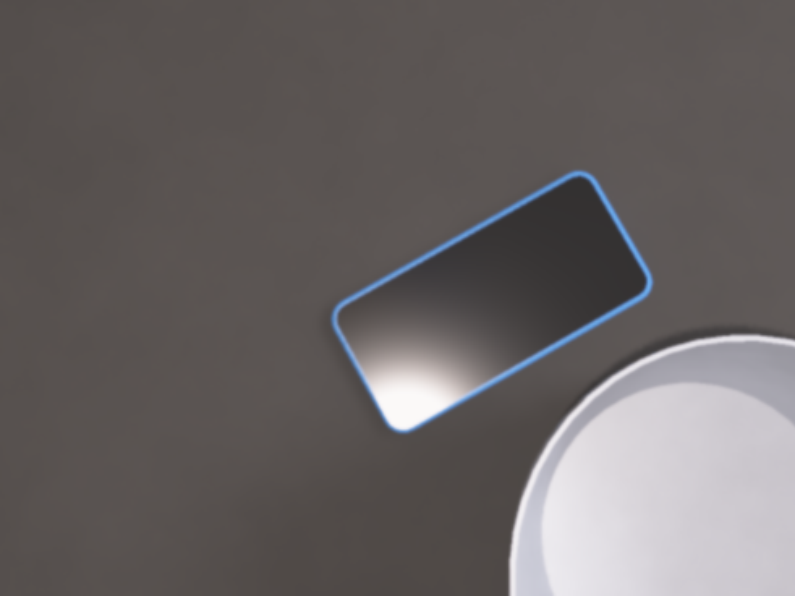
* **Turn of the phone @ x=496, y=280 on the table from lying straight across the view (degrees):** 29
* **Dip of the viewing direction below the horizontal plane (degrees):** 84
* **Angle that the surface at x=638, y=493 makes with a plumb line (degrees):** 90
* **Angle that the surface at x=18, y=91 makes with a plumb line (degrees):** 90
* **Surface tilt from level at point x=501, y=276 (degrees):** 0
